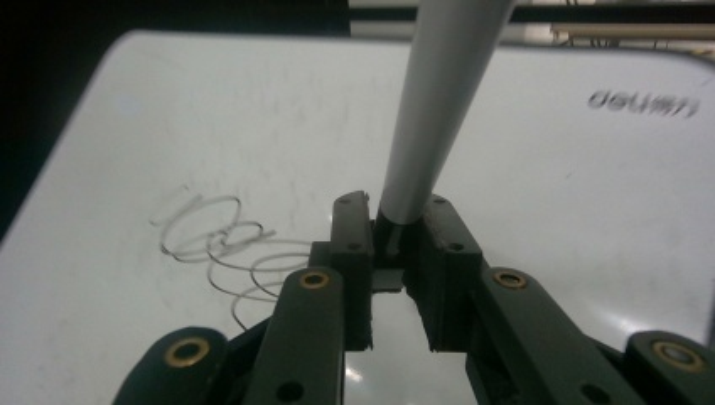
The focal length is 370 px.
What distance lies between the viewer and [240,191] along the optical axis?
19.4cm

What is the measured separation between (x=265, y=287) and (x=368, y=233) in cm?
9.6

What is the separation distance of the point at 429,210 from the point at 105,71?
0.329 meters

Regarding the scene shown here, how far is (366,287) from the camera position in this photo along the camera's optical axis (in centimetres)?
7.8

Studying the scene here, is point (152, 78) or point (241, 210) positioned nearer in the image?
point (241, 210)

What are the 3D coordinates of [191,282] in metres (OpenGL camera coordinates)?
(-0.084, -0.041, -0.186)

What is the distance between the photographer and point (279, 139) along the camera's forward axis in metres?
0.195

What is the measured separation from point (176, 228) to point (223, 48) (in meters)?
0.124

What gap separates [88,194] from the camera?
25.3 centimetres

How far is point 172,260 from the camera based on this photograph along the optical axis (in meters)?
0.197

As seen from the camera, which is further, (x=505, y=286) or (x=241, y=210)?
(x=241, y=210)

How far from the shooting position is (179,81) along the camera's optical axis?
25.4 centimetres

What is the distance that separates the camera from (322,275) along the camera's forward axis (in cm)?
7.3

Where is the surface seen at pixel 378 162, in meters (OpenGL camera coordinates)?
(0.010, 0.018, -0.166)

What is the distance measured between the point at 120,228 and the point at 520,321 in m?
0.241

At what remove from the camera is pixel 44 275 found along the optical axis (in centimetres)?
24.3

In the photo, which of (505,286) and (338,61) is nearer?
(505,286)

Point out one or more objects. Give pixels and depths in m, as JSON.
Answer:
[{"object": "slim grey marker pen", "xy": [434, 108], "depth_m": 0.054}, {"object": "scribble", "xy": [223, 245], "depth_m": 0.186}]
